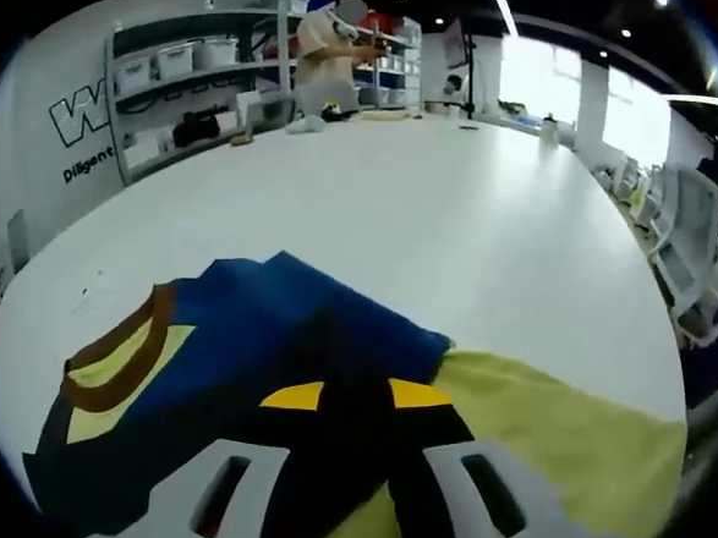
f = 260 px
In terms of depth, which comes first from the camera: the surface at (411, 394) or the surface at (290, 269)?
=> the surface at (411, 394)
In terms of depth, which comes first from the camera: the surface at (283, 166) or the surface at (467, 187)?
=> the surface at (467, 187)
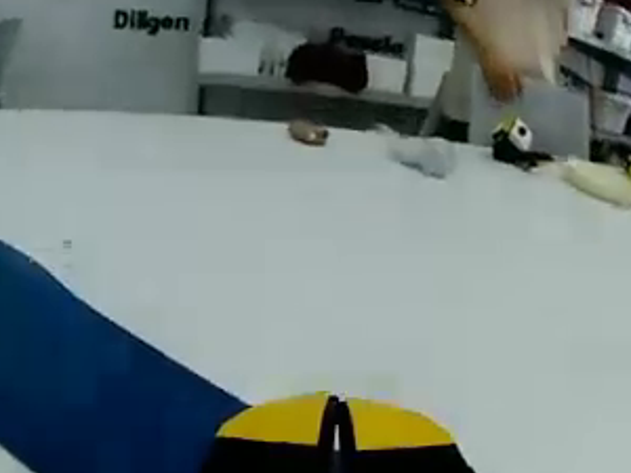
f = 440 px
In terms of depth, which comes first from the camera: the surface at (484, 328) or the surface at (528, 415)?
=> the surface at (528, 415)
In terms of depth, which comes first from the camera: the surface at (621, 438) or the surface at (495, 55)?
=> the surface at (621, 438)
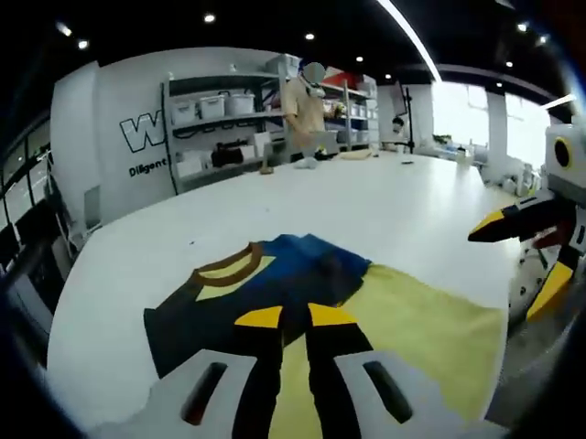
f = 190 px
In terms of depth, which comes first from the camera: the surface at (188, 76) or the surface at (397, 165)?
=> the surface at (397, 165)
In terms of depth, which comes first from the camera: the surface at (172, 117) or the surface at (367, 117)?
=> the surface at (172, 117)
